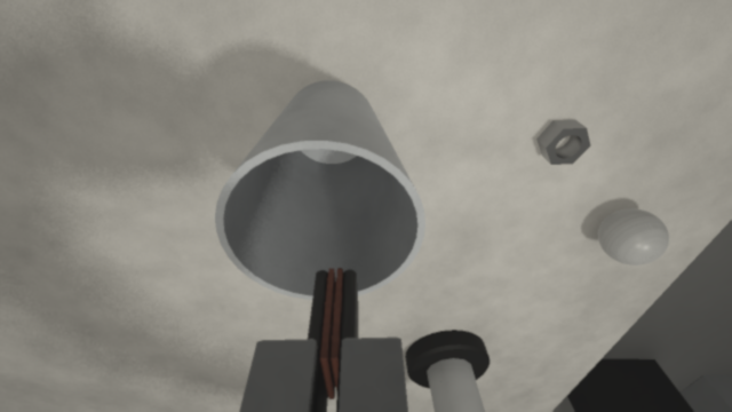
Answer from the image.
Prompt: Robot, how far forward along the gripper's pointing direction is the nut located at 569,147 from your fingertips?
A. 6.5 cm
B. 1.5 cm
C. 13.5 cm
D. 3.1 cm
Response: C.

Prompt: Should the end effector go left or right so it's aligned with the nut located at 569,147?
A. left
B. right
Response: B.

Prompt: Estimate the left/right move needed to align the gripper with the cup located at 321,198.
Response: Left 1.6 cm

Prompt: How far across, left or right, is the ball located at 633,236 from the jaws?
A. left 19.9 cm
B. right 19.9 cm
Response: B.

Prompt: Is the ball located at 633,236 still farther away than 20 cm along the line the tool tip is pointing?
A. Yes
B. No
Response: B.

